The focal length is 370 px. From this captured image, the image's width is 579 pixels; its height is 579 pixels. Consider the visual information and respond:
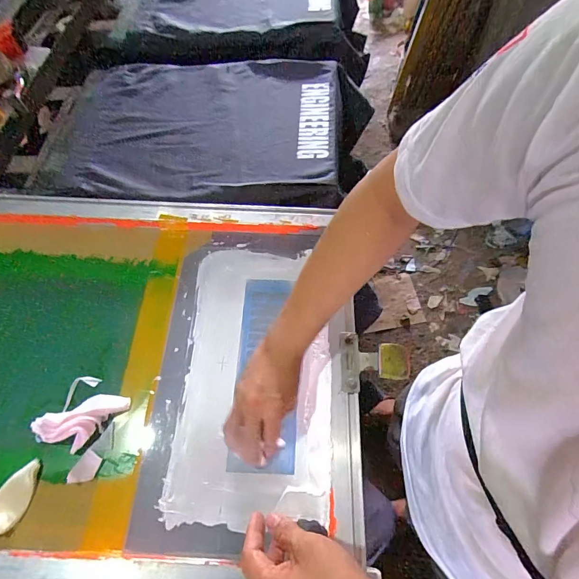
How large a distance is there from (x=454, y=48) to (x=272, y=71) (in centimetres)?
176.5

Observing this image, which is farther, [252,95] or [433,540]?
[252,95]

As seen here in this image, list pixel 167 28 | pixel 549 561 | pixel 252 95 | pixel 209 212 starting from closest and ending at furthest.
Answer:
pixel 549 561
pixel 209 212
pixel 252 95
pixel 167 28

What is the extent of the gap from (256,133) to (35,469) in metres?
0.682

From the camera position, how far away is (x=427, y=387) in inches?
19.87

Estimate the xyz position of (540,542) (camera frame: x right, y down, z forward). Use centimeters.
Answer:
(19.2, 19.4, 28.6)

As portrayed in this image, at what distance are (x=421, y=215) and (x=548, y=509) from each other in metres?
0.254

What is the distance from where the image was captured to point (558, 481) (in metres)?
0.264

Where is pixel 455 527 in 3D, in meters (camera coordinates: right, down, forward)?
(0.182, 0.260, 0.410)

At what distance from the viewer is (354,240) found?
1.415 feet

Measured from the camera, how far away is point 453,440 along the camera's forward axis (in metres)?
0.412

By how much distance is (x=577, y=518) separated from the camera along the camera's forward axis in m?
0.249

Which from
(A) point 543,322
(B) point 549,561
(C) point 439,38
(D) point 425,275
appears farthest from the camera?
(C) point 439,38

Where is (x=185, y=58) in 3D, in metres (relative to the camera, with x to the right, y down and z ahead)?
(-0.299, -0.666, 1.082)

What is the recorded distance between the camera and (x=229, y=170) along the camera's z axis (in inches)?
28.67

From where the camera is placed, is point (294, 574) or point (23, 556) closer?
point (294, 574)

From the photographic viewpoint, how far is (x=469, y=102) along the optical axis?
25.2 centimetres

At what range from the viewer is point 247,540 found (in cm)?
34.3

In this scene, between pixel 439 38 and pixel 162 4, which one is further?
pixel 439 38

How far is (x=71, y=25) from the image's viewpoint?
1.019 m

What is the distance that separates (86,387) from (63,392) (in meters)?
0.034

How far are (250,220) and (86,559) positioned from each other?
491 millimetres

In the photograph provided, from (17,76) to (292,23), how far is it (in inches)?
27.01
